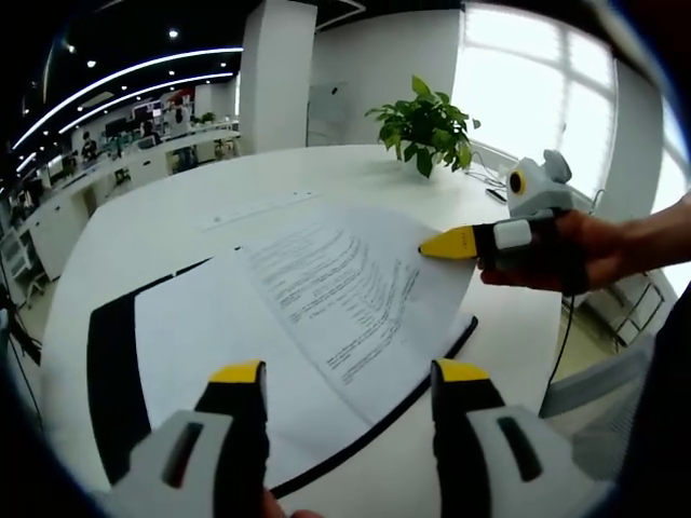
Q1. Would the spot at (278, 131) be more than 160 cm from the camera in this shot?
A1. yes

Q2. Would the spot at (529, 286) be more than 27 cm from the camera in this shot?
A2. no

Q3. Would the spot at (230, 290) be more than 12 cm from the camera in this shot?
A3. yes

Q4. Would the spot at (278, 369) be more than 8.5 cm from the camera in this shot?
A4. yes

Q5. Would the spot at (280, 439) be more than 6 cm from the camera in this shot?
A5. yes

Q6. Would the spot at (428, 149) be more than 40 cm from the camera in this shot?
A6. yes

